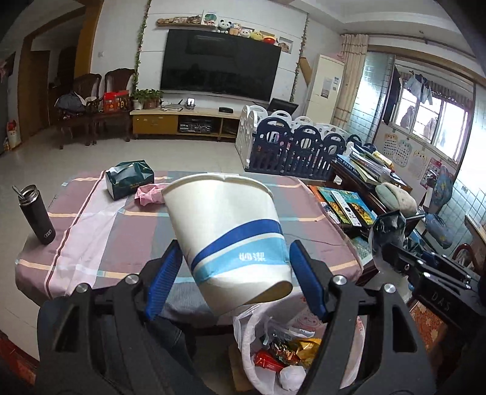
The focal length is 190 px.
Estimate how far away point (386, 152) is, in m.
2.824
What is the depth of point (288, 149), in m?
1.803
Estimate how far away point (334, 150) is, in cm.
186.7
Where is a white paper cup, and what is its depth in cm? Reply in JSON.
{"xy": [226, 237], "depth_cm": 9.9}
